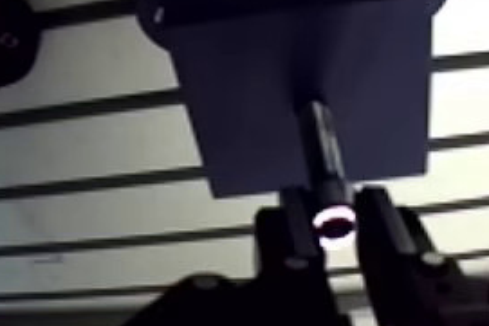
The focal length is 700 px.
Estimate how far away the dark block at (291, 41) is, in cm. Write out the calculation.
Real size ≈ 7.3 cm
Edges: (170, 56), (430, 25)
Apparent size = √((430 − 170)² + (56 − 25)²) = 262 px
Depth = focal length × real size / apparent size = 700 × 7.3 / 262 = 19.5 cm
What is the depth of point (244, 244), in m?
0.377
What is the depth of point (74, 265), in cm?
39.6
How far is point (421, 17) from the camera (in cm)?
18.2
